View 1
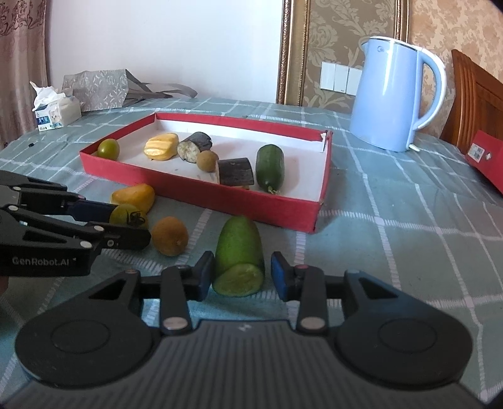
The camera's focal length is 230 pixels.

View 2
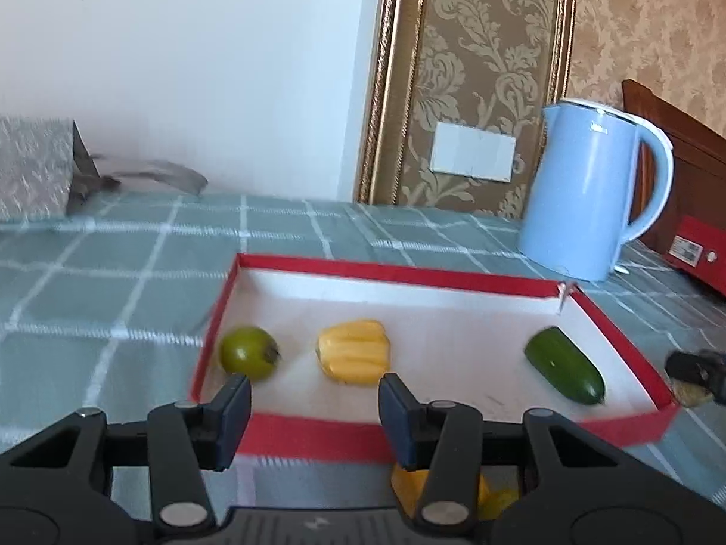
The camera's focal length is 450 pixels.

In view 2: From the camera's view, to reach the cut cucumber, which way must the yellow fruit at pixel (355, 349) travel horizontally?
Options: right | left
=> right
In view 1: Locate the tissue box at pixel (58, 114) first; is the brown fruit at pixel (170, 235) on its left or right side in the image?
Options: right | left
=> right
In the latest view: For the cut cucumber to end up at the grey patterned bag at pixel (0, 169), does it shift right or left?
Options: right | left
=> left
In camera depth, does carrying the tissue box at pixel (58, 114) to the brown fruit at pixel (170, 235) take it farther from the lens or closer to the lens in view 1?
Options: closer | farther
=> closer
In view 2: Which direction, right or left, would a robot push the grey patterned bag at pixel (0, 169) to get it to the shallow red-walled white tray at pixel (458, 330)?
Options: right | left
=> right
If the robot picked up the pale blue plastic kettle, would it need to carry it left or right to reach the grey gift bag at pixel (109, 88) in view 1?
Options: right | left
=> left
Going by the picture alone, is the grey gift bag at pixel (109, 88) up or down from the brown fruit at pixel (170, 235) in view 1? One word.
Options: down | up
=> up
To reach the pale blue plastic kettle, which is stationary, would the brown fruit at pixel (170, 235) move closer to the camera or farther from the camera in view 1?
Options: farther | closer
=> farther
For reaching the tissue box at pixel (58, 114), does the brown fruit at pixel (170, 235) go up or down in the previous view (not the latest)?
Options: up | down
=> up
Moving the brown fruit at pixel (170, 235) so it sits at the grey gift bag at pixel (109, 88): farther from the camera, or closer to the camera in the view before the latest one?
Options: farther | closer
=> farther
